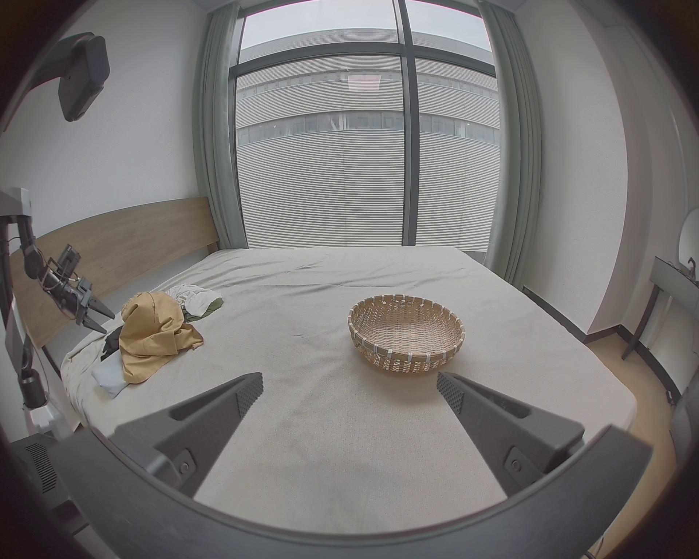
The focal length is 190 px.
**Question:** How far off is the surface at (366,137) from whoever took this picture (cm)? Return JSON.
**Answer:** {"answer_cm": 120.4}

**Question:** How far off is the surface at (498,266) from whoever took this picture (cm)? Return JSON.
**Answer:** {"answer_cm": 128.0}

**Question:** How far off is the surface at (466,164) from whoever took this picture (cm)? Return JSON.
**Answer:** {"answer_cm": 112.8}

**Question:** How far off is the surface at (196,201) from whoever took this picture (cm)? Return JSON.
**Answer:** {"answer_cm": 114.6}

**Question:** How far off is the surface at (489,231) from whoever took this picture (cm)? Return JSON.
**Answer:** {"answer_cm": 130.2}

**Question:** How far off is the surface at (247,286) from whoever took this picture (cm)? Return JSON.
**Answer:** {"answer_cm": 78.5}

